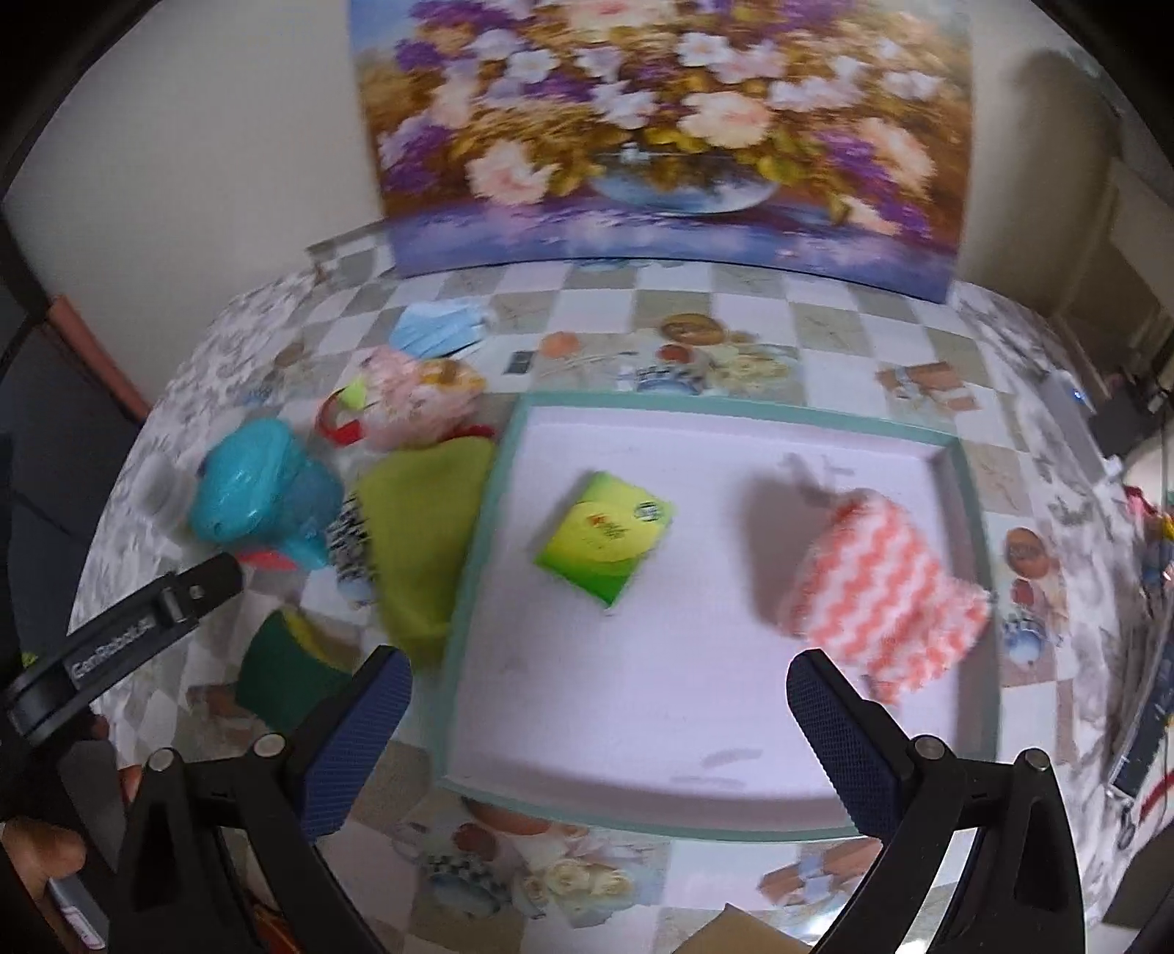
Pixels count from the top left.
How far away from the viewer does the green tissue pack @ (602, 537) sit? The camera is 22.8cm from the green tissue pack @ (602, 537).
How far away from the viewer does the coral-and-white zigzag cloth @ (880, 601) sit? The camera is 17.0cm from the coral-and-white zigzag cloth @ (880, 601).
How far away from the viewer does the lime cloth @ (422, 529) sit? The camera is 23.2cm from the lime cloth @ (422, 529).
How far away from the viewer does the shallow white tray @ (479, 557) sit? The camera is 23.5cm from the shallow white tray @ (479, 557).
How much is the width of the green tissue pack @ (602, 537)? Roughly 4.7cm.
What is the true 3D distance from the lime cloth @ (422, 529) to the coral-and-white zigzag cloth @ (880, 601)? I'd say 23.2cm.
